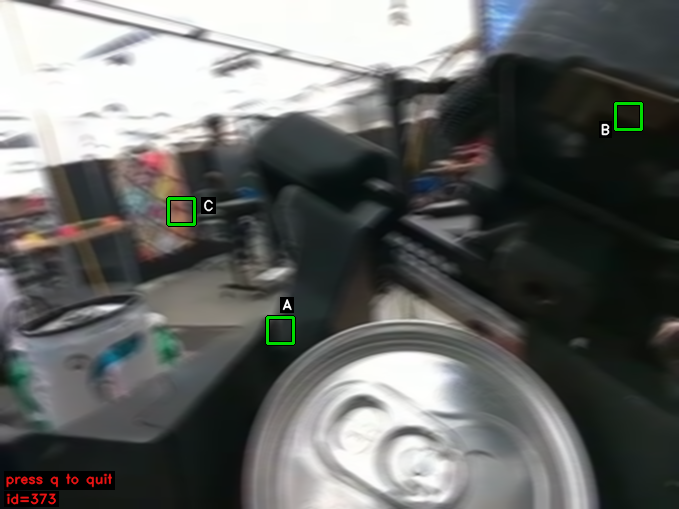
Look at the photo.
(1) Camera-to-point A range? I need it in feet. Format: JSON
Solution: {"answer_ft": 0.4}
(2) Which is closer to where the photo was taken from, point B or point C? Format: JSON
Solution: {"answer": "point B"}
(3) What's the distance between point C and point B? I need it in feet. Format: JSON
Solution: {"answer_ft": 18.9}
